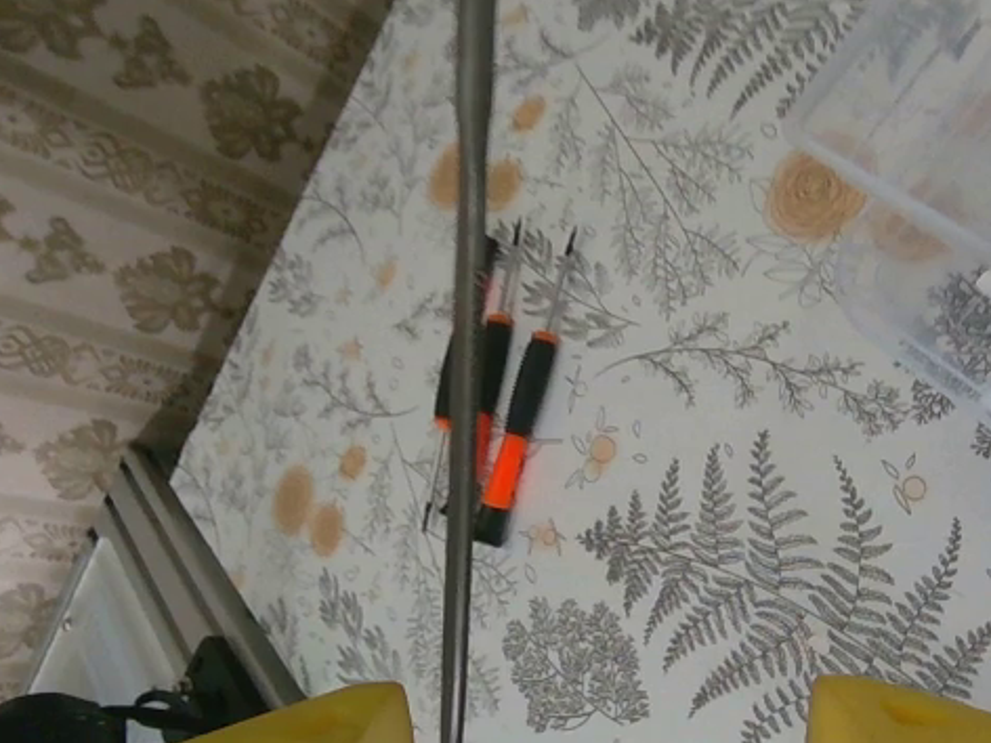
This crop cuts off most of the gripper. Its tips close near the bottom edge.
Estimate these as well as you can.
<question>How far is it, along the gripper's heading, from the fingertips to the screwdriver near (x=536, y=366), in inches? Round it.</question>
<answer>10 inches.</answer>
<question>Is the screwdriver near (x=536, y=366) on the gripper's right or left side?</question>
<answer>Left.</answer>
